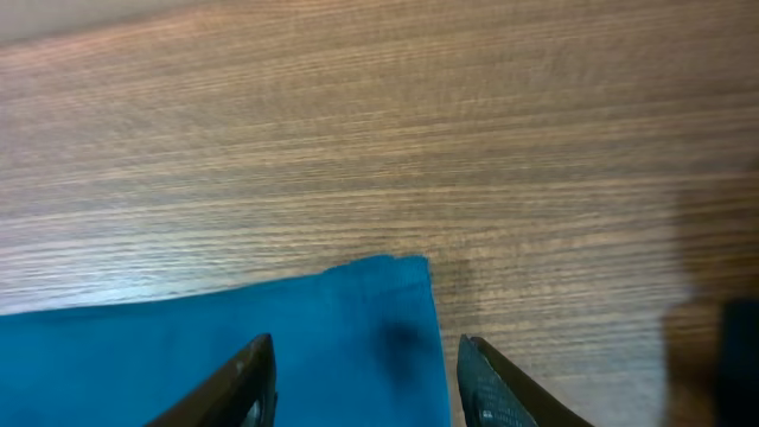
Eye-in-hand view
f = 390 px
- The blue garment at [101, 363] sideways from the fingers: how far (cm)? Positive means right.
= -10.6
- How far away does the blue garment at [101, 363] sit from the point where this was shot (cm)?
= 14.7
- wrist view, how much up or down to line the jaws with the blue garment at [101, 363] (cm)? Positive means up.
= -4.3
